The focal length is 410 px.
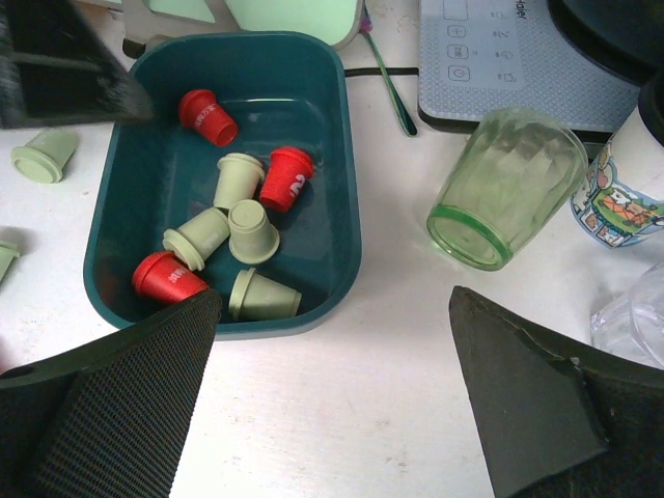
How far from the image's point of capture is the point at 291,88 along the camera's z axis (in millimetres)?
359

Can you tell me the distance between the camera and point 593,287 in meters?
0.301

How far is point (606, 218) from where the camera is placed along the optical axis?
297 millimetres

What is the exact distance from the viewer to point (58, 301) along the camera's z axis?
0.292 metres

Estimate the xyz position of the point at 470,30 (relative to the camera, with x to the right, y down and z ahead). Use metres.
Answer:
(0.118, -0.192, 0.351)

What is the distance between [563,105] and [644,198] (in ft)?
0.326

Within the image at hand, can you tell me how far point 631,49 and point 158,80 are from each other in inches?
14.15

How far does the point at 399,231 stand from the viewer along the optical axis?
320 mm

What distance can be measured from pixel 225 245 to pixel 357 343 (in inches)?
4.78

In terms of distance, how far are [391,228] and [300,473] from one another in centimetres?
18.2

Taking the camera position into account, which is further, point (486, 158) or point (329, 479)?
point (486, 158)

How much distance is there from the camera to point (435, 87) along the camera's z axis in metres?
0.323

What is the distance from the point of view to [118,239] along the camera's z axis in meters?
0.263

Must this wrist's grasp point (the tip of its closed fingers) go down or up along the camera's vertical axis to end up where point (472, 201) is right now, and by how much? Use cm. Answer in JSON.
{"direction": "up", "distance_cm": 5.0}

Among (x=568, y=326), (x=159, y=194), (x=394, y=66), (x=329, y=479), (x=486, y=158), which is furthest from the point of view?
(x=394, y=66)

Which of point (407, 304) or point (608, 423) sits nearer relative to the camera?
point (608, 423)

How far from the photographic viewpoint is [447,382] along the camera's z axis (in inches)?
10.65

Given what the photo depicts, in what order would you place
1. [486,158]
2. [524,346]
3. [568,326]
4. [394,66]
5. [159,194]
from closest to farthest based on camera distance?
[524,346] < [486,158] < [568,326] < [159,194] < [394,66]

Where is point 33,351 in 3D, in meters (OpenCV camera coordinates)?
(-0.207, 0.068, 0.277)

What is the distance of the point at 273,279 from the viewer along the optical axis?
0.298 m

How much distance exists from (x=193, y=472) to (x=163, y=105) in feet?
0.916

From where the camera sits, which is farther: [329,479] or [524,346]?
[329,479]

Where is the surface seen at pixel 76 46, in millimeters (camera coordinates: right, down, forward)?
(-108, -86, 168)

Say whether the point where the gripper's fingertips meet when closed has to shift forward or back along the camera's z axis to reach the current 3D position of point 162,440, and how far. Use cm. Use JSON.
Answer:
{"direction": "back", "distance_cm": 4.7}

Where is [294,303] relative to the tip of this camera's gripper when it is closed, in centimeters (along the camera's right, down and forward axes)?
(-2.1, 1.6, 12.0)

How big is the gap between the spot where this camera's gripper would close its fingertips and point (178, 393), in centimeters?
5.7

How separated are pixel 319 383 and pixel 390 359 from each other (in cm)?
5.1
